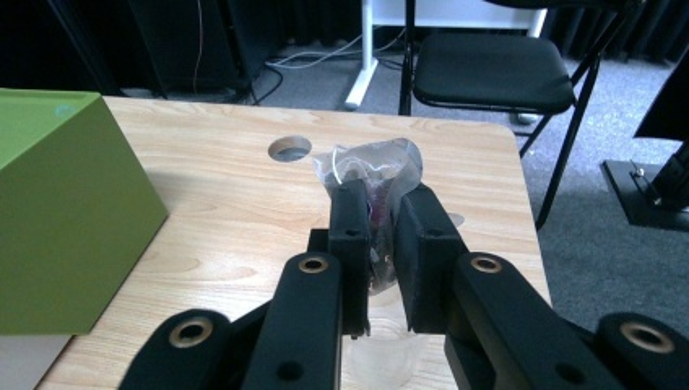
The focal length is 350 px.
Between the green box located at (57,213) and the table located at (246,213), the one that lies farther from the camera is the table.
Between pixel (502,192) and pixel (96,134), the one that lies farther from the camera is pixel (502,192).
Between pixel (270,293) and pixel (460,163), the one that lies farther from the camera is pixel (460,163).
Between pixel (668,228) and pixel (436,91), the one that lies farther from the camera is pixel (668,228).
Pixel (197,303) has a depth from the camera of 26.9 centimetres.
